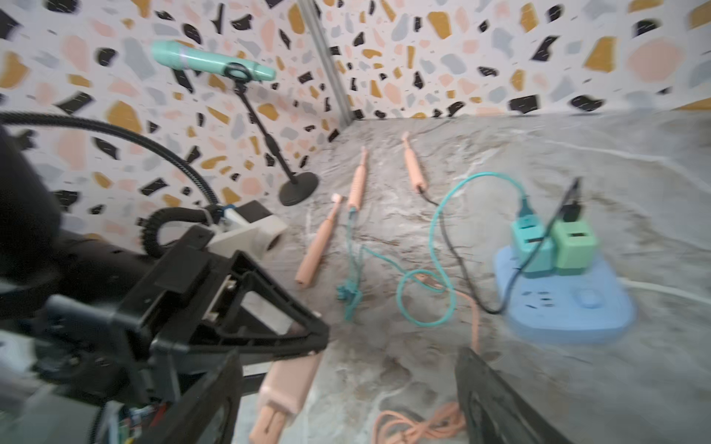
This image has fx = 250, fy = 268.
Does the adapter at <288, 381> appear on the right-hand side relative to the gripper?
No.
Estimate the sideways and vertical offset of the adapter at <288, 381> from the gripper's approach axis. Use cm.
3.5 centimeters left / 4.7 centimeters down.
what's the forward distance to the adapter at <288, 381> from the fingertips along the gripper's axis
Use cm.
Roughly 2.3 centimeters.
